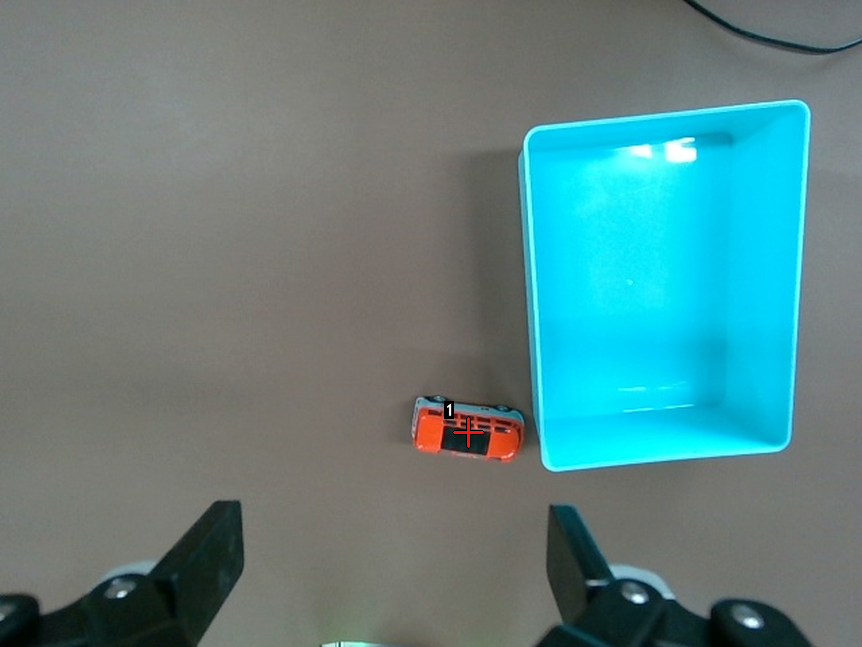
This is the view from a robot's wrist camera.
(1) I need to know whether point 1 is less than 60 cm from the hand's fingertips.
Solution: yep
